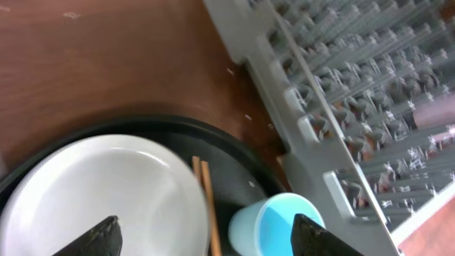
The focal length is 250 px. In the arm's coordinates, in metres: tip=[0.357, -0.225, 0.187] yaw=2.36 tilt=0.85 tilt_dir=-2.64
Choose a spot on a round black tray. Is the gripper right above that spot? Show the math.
Round black tray: at (246, 182)
Spot straight below the gripper: (149, 228)
Offset right in the image ≈ 0.120 m
Offset up in the image ≈ 0.058 m
Image right, in the arm's axes = (cos(yaw), sin(yaw)) = (cos(2.36), sin(2.36)) = (-0.710, 0.704)
Image up, in the arm's axes = (-sin(yaw), cos(yaw)) = (-0.704, -0.710)
Move = offset right × image right + offset up × image up = 0.120 × (-0.710, 0.704) + 0.058 × (-0.704, -0.710) = (-0.126, 0.043) m
New position = tip + move = (0.357, -0.225) + (-0.126, 0.043) = (0.231, -0.182) m
Length of the move = √((-0.126)² + 0.043²) = 0.133 m
Lined up (within 0.02 m)? 0.133 ≥ 0.02, so no
